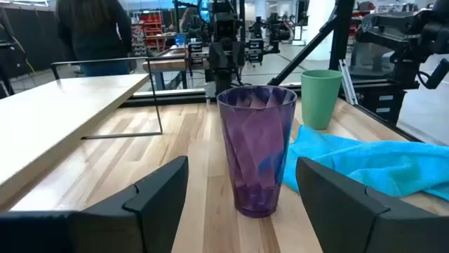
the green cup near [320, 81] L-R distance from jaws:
18.2 cm to the right
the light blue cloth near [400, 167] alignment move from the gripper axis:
24.6 cm to the right, 11.2 cm down
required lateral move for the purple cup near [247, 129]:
right
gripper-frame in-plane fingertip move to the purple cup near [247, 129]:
1.2 cm to the right, 2.7 cm down
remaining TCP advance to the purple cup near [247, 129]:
12.8 cm
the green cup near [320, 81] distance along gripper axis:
37.4 cm
